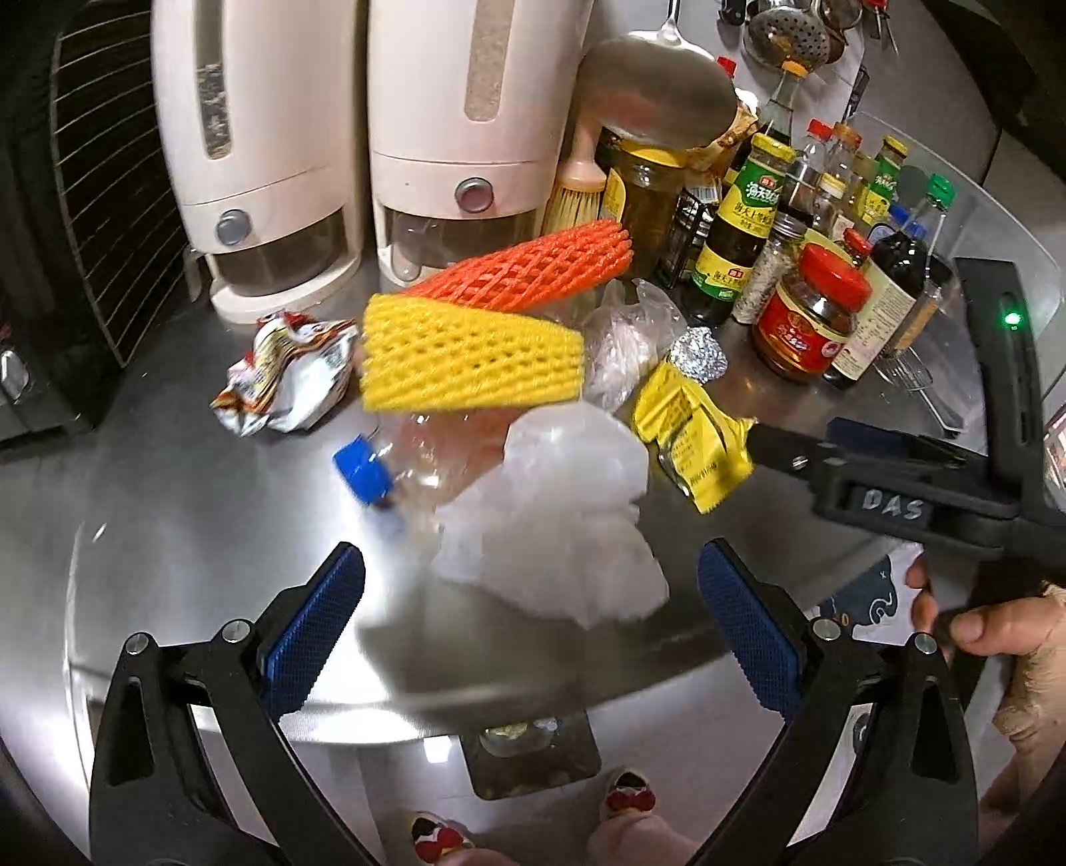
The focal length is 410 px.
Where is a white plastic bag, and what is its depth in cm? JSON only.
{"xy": [545, 533], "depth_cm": 15.3}
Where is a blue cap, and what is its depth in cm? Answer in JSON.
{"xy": [368, 476], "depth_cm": 17.2}
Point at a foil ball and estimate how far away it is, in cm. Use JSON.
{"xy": [697, 353], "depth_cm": 26.3}
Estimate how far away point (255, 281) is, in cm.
26.3
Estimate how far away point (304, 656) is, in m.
0.070
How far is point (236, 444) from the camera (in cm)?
20.9
